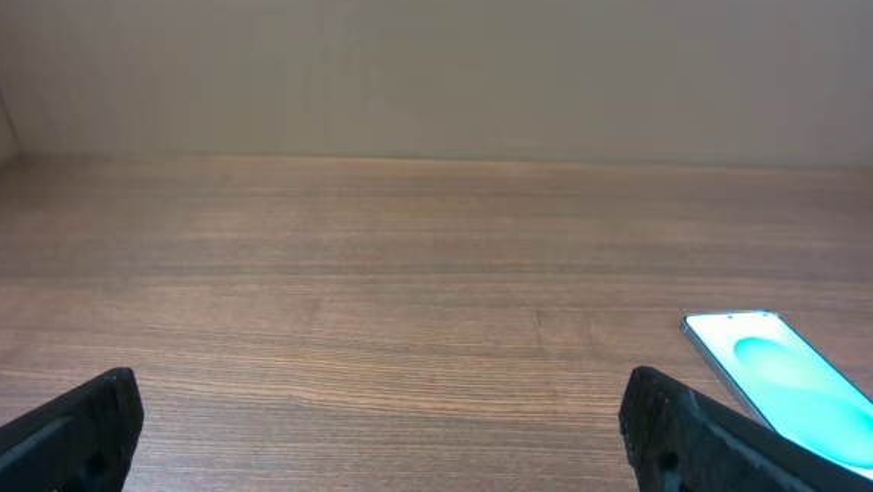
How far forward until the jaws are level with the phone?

15.3 cm

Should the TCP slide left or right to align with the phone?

right

